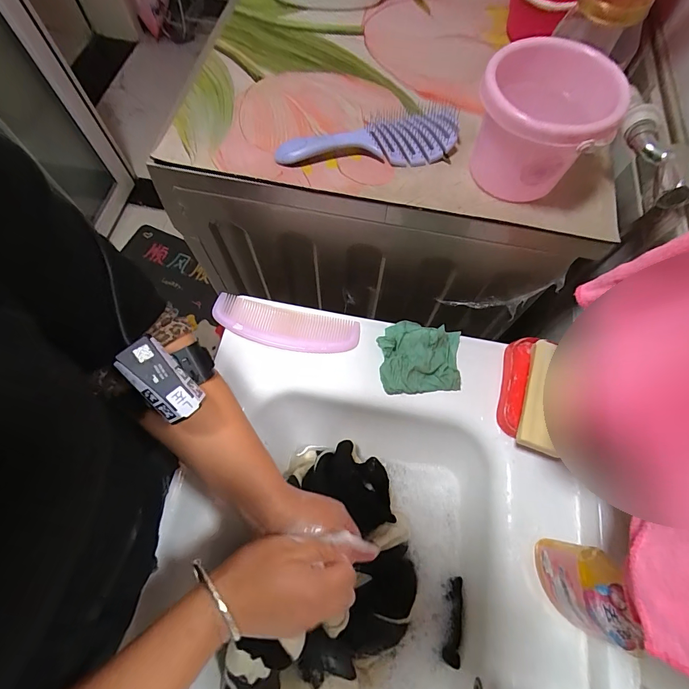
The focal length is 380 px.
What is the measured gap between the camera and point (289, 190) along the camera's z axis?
0.45 metres

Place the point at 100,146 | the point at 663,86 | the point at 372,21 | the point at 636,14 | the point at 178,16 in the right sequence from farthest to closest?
the point at 178,16 → the point at 100,146 → the point at 372,21 → the point at 663,86 → the point at 636,14

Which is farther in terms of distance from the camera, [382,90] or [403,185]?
[382,90]

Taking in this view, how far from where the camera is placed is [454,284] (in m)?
0.56

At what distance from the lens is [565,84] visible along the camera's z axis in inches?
15.71

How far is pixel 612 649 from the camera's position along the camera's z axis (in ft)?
1.22

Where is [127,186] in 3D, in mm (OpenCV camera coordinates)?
(-894, -650, 1562)

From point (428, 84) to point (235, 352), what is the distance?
474 millimetres

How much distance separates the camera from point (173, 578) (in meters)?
0.41

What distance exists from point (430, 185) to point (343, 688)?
60.4 cm

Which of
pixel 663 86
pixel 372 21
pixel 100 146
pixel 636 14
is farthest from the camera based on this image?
pixel 100 146

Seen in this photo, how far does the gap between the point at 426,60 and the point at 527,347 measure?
55.1 centimetres

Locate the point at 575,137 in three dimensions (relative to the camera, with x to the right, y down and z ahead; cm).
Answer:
(20.8, -18.7, 34.1)

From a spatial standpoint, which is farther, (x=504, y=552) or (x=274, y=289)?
(x=274, y=289)

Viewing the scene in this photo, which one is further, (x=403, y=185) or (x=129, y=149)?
(x=129, y=149)

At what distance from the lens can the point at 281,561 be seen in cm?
29.6

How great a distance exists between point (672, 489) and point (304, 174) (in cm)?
44.1

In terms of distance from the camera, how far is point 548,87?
406 millimetres

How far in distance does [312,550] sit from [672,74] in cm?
71.3

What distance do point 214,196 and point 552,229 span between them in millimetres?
407

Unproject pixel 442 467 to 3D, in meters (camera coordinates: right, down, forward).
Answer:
(0.142, 0.177, 0.547)

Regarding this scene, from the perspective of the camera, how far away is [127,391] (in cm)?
32.8

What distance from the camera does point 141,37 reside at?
2.08 metres
